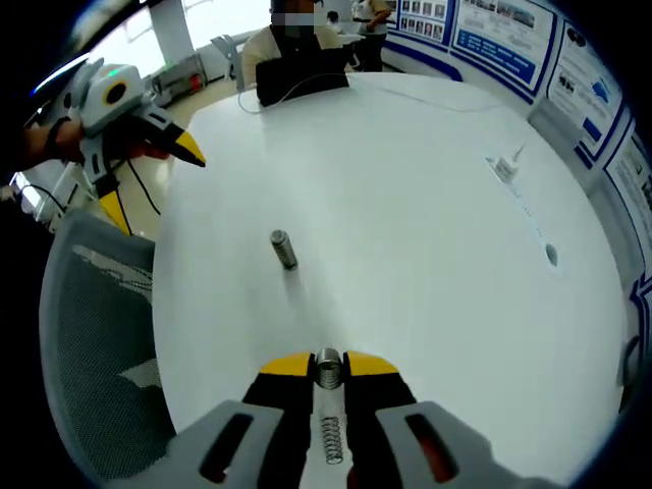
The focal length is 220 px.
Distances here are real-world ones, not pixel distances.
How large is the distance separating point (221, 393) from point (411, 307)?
0.698 feet

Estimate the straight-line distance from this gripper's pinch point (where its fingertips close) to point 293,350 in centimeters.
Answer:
7.5

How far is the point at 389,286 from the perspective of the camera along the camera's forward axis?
20.8 cm

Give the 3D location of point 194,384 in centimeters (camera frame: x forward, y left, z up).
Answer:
(16.2, 14.5, -14.2)

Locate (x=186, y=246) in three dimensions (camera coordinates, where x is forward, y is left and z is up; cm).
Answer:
(23.7, 18.7, 0.8)

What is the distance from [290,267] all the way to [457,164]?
31.1 centimetres

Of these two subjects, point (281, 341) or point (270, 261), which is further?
point (270, 261)

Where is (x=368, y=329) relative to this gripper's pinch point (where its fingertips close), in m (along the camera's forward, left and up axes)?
(0.065, -0.032, -0.011)

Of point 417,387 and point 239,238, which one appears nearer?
point 417,387

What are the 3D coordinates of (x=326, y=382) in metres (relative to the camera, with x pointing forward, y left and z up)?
(0.090, 0.002, -0.063)

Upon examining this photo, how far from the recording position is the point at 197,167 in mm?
307

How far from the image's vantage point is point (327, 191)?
265mm

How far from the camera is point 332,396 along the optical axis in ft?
0.535

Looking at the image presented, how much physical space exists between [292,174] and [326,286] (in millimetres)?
166

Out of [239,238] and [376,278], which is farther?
[239,238]

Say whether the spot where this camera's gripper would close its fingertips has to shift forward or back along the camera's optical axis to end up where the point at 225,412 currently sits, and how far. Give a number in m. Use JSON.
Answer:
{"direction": "back", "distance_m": 0.078}

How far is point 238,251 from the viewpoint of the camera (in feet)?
0.757

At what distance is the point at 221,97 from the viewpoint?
2139mm

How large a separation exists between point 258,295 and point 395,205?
0.191 metres

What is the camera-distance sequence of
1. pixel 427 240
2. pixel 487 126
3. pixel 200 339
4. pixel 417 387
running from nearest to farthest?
pixel 417 387 < pixel 200 339 < pixel 427 240 < pixel 487 126

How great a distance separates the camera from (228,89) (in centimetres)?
228.1

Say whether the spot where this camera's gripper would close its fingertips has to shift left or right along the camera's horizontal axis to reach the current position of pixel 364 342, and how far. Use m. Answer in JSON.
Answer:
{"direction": "right", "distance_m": 0.028}

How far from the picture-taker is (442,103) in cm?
40.6

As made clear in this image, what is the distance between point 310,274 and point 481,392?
234 millimetres

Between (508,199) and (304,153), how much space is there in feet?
1.151

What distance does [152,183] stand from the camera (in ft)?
4.755

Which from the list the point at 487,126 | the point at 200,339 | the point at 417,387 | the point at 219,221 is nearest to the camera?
the point at 417,387
